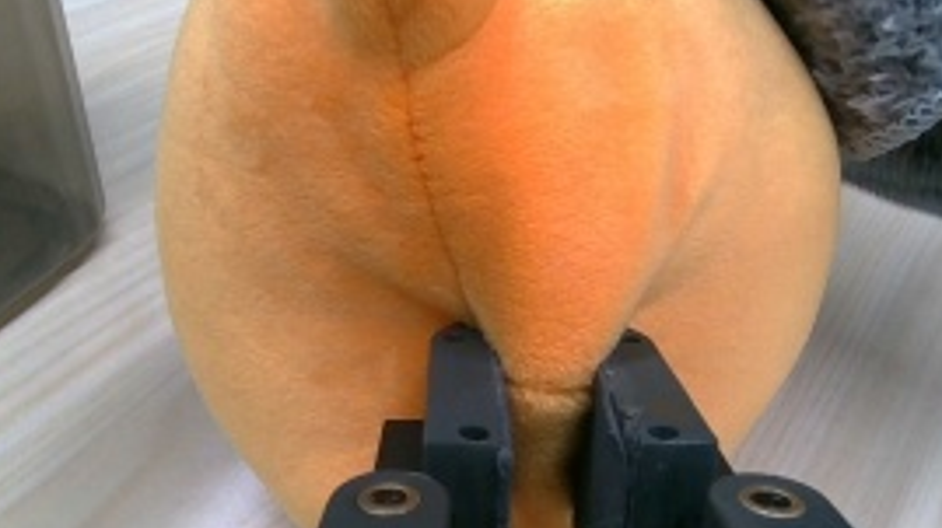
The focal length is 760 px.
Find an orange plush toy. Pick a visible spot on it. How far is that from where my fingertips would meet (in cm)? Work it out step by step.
Where the fingertips would meet: pixel (538, 389), depth ≈ 11.2 cm
Orange plush toy: pixel (499, 190), depth ≈ 8.4 cm
Ahead = object depth - fingertip depth = 8.4 - 11.2 = -2.8 cm
Right of the fingertips ≈ -0.7 cm
Down from the fingertips ≈ -2.4 cm
Total distance = √(ahead² + right² + down²) = √((-2.8)² + (-0.7)² + (-2.4)²) = 3.8 cm
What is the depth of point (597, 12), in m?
0.08
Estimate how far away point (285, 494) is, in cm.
12.6
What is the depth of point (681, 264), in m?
0.10
